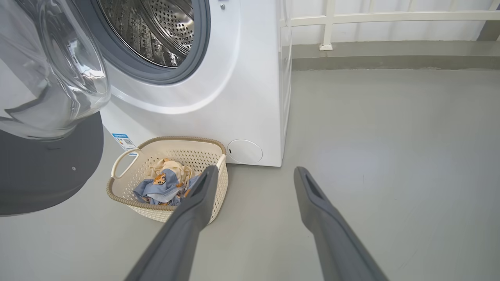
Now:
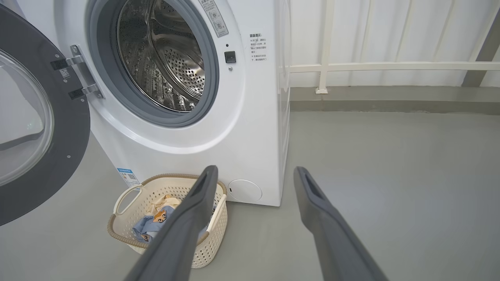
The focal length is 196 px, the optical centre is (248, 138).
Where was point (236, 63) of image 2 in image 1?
[228, 1]
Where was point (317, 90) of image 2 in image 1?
[321, 46]
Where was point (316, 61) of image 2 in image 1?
[320, 11]
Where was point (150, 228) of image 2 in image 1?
[150, 190]
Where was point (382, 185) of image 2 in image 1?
[387, 143]
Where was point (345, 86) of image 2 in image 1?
[352, 42]
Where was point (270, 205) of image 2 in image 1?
[272, 165]
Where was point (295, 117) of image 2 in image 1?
[296, 77]
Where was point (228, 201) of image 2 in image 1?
[228, 163]
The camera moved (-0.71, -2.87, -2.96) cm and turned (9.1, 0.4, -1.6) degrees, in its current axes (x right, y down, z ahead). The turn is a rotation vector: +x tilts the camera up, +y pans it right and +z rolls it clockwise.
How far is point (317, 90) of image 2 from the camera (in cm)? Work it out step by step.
Match in image 1: (321, 46)
Lens distortion: small
With the camera's turn undone = (321, 46) rotated by (-9.1, -0.4, 1.6) degrees = (317, 84)
Parallax in y = 84 − 90 = -6 px, too small to triangulate
Depth by eye ≈ 114.7 cm
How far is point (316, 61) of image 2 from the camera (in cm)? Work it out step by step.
Match in image 1: (320, 11)
Lens distortion: small
With the camera's turn undone = (320, 11) rotated by (-9.1, -0.4, 1.6) degrees = (315, 53)
Parallax in y = 53 − 61 = -8 px, too small to triangulate
Depth by eye ≈ 112.0 cm
